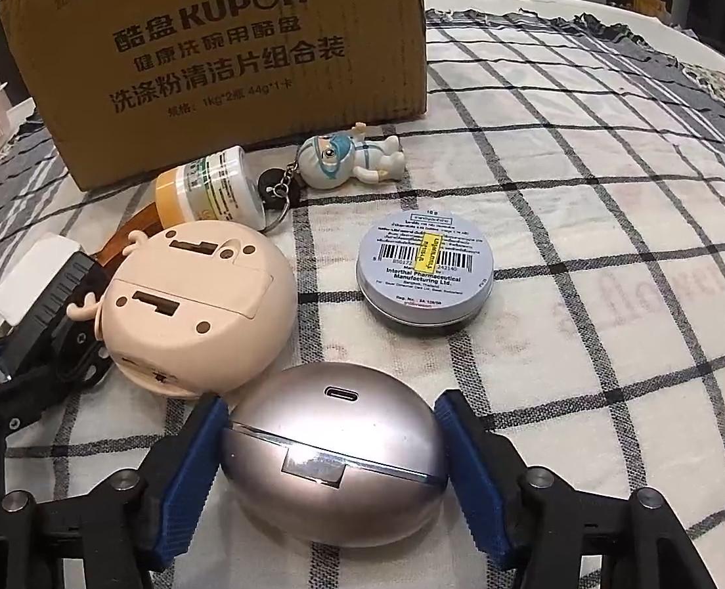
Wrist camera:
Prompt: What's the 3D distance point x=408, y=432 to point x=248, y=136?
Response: 19.3 cm

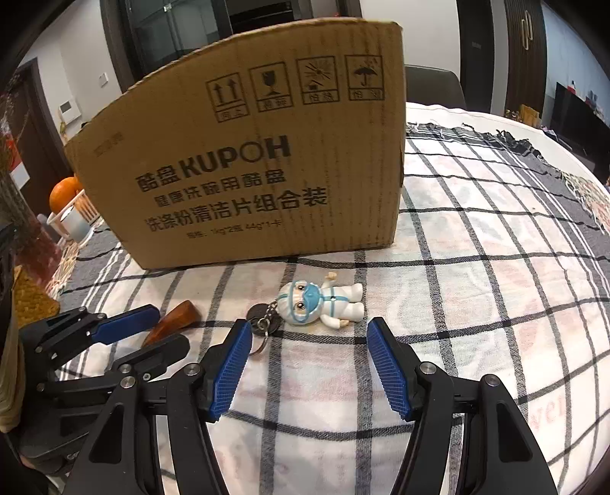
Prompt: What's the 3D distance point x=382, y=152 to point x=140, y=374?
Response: 17.5 cm

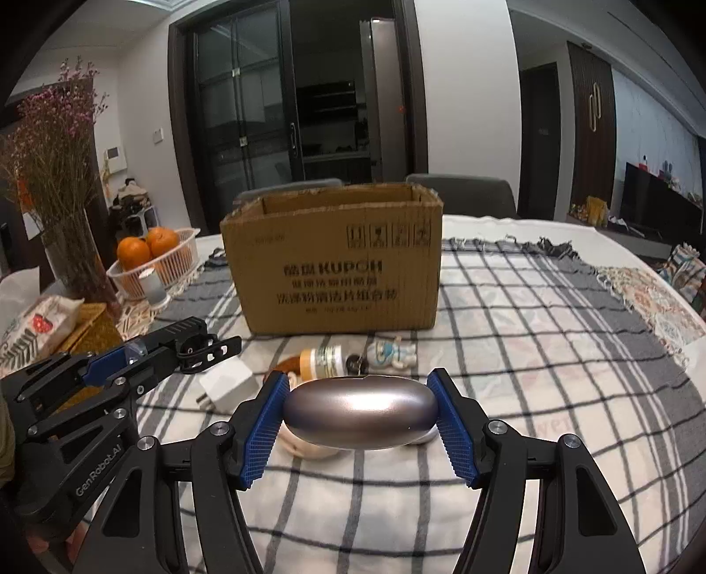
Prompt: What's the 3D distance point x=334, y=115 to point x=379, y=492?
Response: 374.1 cm

